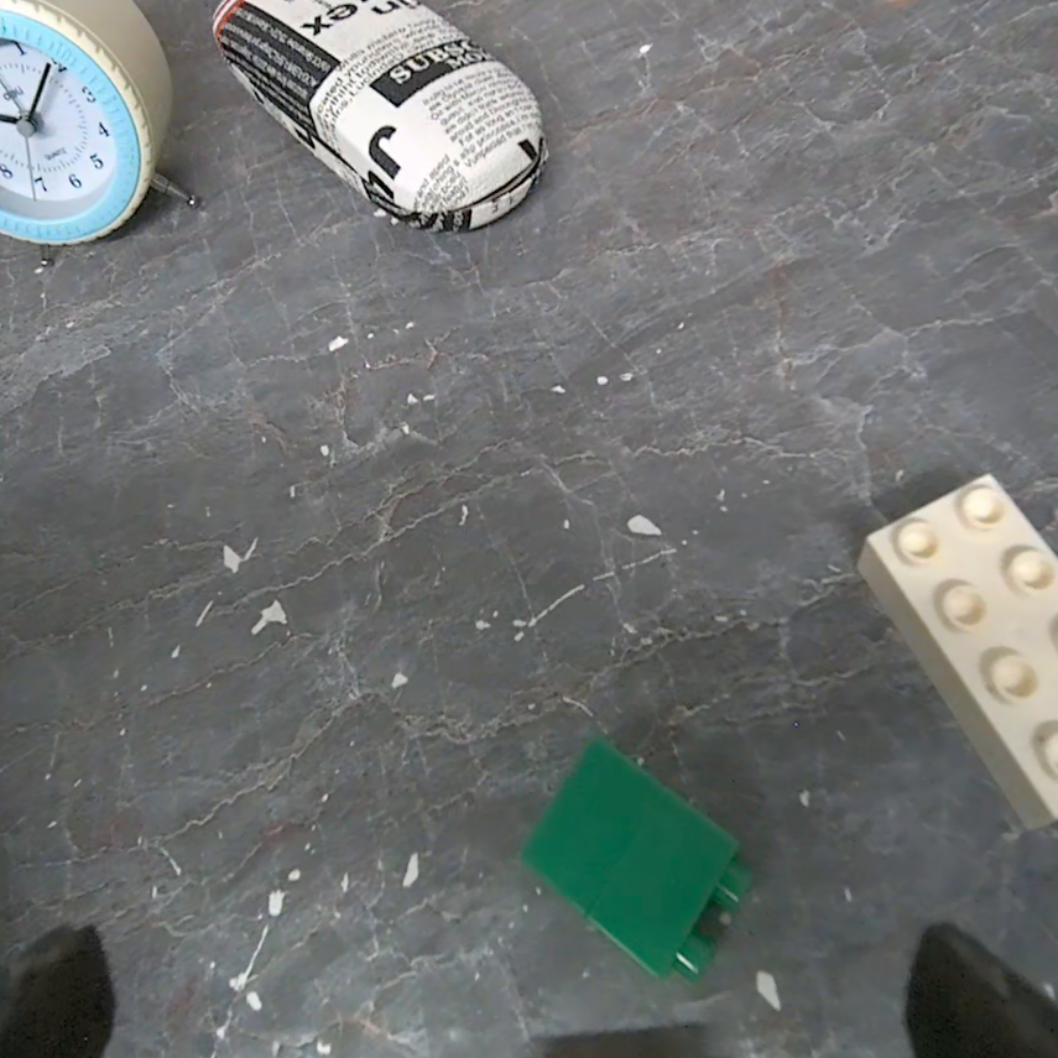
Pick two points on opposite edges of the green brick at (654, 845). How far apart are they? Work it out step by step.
Physical size ≈ 3.1 cm
Opposite edges: (594, 923), (687, 803)
Size in pixels = √((687 − 594)² + (923 − 803)²) = 152 px
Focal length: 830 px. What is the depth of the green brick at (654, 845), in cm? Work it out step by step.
Distance = focal length × physical size / size in pixels = 830 × 3.1 / 152 = 16.9 cm
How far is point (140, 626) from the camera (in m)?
0.255
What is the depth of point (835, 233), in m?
0.251
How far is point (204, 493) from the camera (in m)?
0.269
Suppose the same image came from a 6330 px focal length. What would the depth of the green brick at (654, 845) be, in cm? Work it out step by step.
Distance = focal length × physical size / size in pixels = 6330 × 3.1 / 152 = 129.1 cm
